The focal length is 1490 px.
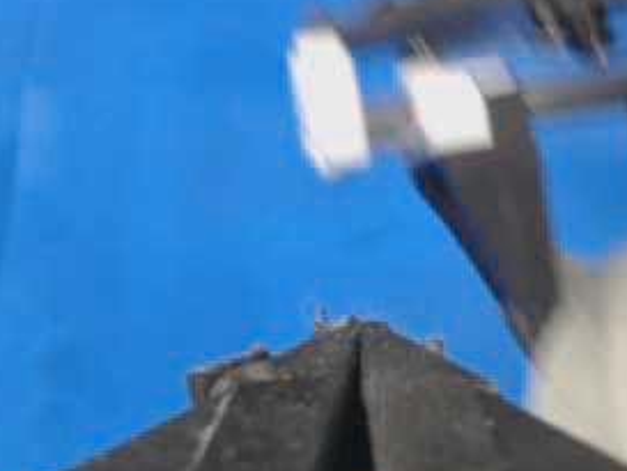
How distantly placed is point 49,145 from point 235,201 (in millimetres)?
81

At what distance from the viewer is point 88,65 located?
63.2cm

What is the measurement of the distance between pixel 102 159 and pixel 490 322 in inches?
6.66

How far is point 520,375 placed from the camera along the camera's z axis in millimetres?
494

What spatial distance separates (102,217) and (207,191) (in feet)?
0.135

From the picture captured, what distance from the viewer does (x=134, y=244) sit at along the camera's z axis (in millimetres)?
544

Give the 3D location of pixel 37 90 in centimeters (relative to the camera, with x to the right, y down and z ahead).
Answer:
(-11.2, -5.9, 61.7)

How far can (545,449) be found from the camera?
0.105 metres

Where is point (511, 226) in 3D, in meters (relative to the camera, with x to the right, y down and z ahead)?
(0.042, -0.002, 0.319)

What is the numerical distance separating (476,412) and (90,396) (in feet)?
1.258

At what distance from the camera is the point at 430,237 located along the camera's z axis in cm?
54.7

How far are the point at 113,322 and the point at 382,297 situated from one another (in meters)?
0.093

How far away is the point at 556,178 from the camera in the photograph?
0.574 metres

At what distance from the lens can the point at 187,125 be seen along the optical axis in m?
0.600

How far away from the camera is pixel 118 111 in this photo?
1.989 ft

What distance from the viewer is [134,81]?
623mm

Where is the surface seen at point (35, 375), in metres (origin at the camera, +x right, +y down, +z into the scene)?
(-0.091, 0.046, 0.494)
